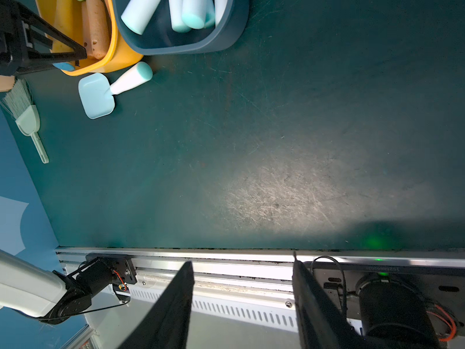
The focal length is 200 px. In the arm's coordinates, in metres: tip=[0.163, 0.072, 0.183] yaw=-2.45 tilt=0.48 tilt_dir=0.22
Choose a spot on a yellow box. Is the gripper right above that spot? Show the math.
Yellow box: at (121, 57)
Where the gripper would land: (302, 174)
Gap right in the image ≈ -0.247 m
Gap up in the image ≈ 0.141 m
Image right, in the arm's axes = (cos(yaw), sin(yaw)) = (cos(-2.45), sin(-2.45)) = (-0.770, -0.638)
Image up, in the arm's axes = (-sin(yaw), cos(yaw)) = (0.638, -0.770)
Move = gap right × image right + gap up × image up = -0.247 × (-0.770, -0.638) + 0.141 × (0.638, -0.770) = (0.280, 0.049) m
Goal = tip + move = (0.163, 0.072) + (0.280, 0.049) = (0.443, 0.121) m
Distance to move = √(0.280² + 0.049²) = 0.284 m
Lined up (within 0.02 m)? 0.284 ≥ 0.02, so no
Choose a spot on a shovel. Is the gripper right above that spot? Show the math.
Shovel: at (96, 90)
Where the gripper would land: (302, 174)
Gap right in the image ≈ -0.381 m
Gap up in the image ≈ 0.108 m
Image right, in the arm's axes = (cos(yaw), sin(yaw)) = (cos(-2.45), sin(-2.45)) = (-0.770, -0.638)
Image up, in the arm's axes = (-sin(yaw), cos(yaw)) = (0.638, -0.770)
Move = gap right × image right + gap up × image up = -0.381 × (-0.770, -0.638) + 0.108 × (0.638, -0.770) = (0.362, 0.160) m
Goal = tip + move = (0.163, 0.072) + (0.362, 0.160) = (0.525, 0.232) m
Distance to move = √(0.362² + 0.160²) = 0.396 m
Lined up (within 0.02 m)? 0.396 ≥ 0.02, so no
